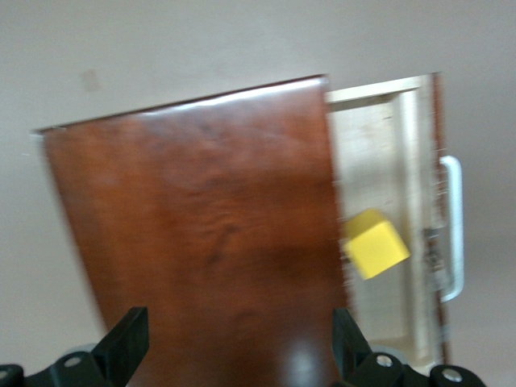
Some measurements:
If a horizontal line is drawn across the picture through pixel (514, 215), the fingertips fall below it.
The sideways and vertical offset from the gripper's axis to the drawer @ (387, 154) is 197 millimeters right and 99 millimeters up.
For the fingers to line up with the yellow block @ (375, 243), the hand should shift 144 millimeters right.
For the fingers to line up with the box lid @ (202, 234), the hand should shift 43 millimeters left.
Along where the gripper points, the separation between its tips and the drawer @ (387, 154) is 305 millimeters.
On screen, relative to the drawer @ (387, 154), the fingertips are lower.
